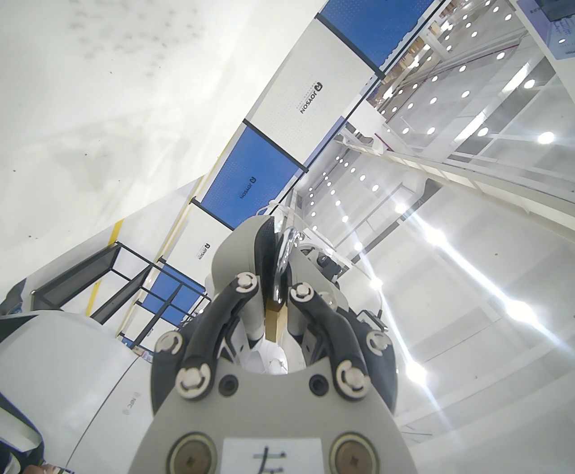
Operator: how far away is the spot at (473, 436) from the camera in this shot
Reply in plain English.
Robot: The camera is 5.35 m from the spot at (473, 436).
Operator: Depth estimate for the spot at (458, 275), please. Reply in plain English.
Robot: I'd say 6.64 m.
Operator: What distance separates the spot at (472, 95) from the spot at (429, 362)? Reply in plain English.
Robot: 8.88 m
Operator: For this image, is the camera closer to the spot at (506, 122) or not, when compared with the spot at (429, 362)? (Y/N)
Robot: Y
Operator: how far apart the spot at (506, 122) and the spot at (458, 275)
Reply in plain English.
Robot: Around 4.70 m.
